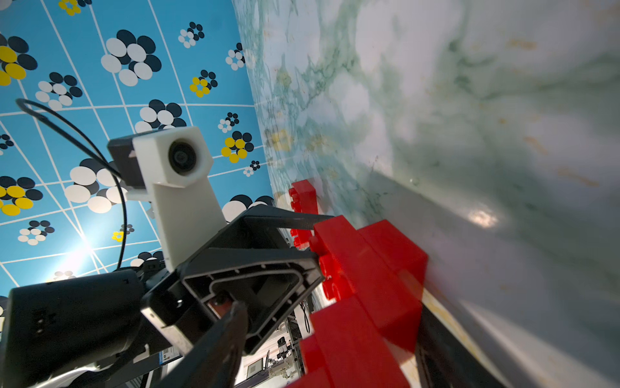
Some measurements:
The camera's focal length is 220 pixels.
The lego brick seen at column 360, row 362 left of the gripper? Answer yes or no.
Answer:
no
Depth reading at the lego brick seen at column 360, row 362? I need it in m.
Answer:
0.060 metres
